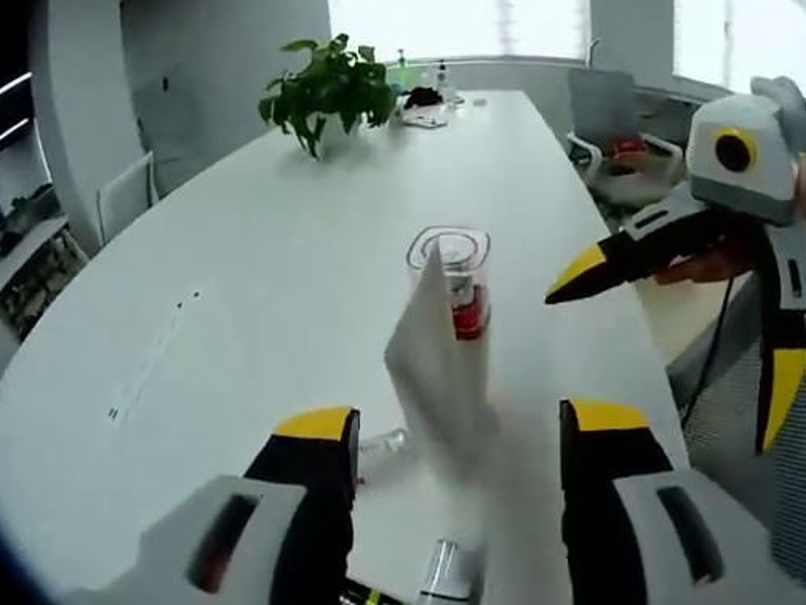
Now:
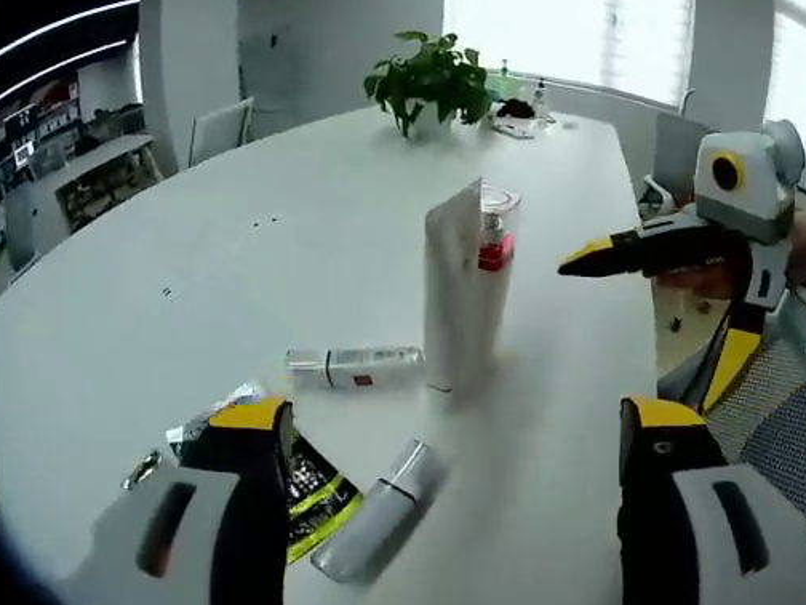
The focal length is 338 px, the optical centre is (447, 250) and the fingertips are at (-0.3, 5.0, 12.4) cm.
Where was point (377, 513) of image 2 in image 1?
out of view
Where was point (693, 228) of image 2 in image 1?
[692, 215]
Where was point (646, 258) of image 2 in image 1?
[645, 261]
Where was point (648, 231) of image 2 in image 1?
[642, 229]
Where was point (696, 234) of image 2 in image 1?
[696, 221]
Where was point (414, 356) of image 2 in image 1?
[400, 438]
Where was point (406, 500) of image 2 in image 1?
[456, 604]
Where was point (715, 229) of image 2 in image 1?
[719, 213]
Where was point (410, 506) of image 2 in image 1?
out of view
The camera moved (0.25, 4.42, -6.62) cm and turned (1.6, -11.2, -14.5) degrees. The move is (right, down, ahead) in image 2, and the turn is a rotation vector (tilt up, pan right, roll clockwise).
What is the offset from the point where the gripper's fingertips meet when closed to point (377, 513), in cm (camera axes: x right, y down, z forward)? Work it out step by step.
Match in image 1: out of view, so can't triangulate
Estimated depth: about 16.4 cm
Right of the camera: about -4.5 cm
Down from the camera: about 16.8 cm
From the fingertips = (right, down, depth) - fingertips = (-4.5, 16.8, 16.4) - (-0.3, 5.0, 12.4) = (-4.2, 11.8, 4.0) cm
Between the fingers? no
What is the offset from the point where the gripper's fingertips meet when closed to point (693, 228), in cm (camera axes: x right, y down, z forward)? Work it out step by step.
Match in image 1: (692, 215)
Lens distortion: large, but it has little effect on this depth
Without the rotation = (692, 215) rotated by (-1.6, 11.2, 14.5) degrees = (811, 302)
Shift in x = 811 - 693 = 118 px
Pixels from centre = 811 - 447 = 364 px
Depth = (focal length * move right - pixels from centre * move ahead) / shift = (338 * 0.25 - 364 * (-6.62)) / 118 = (84.5 - (-2409.68)) / 118 = 2494.18 / 118 = 21.1 cm
Right of the camera: about 19.1 cm
Down from the camera: about -1.7 cm
From the fingertips = (right, down, depth) - fingertips = (19.1, -1.7, 21.1) - (-0.3, 5.0, 12.4) = (19.4, -6.7, 8.7) cm
Between the fingers? no
